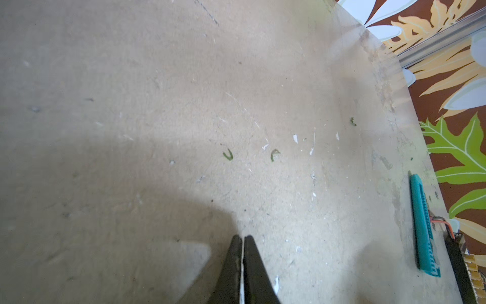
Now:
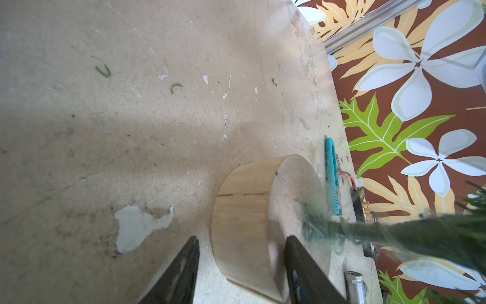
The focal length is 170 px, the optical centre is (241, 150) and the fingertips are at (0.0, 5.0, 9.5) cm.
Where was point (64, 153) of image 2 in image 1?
[208, 235]
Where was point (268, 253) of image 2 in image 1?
out of view
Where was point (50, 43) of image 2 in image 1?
[198, 142]
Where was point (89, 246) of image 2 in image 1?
out of view
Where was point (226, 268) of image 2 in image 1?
out of view
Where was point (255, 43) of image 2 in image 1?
[333, 86]
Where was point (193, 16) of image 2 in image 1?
[283, 79]
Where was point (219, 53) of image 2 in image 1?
[304, 108]
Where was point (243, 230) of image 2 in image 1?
out of view
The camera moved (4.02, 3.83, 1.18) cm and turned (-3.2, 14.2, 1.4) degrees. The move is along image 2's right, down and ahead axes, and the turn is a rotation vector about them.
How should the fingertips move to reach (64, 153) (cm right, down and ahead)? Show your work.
Match in image 1: (208, 235)
Lens distortion: small
Without the rotation = (208, 235) rotated by (3.2, -14.2, -1.4) degrees = (165, 231)
Parallax in x = 165 − 64 = 101 px
Pixels from centre = 165 − 241 = -76 px
Depth = (focal length × move right − pixels from centre × move ahead) / parallax = (170 × 4.02 − (-76) × 1.18) / 101 = (683.4 − (-89.68)) / 101 = 773.08 / 101 = 7.7 cm
Right of the camera = (x − centre x) × depth / focal length = (64 − 241) × 7.7 / 170 = -8.0 cm
Down from the camera = (y − centre y) × depth / focal length = (153 − 150) × 7.7 / 170 = 0.1 cm
From the fingertips = (right, down, depth) − fingertips = (-8.0, 0.1, 7.7) − (0.0, 5.0, 9.5) = (-8.0, -4.9, -1.8) cm
Is that point where the fingertips would close? no
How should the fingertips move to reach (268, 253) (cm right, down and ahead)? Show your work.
Match in image 1: out of view, so can't triangulate
Depth ≈ 9.0 cm
Right of the camera ≈ 1.4 cm
Down from the camera ≈ 5.1 cm
From the fingertips = (right, down, depth) − fingertips = (1.4, 5.1, 9.0) − (0.0, 5.0, 9.5) = (1.4, 0.1, -0.5) cm
Is that point where the fingertips would close? yes
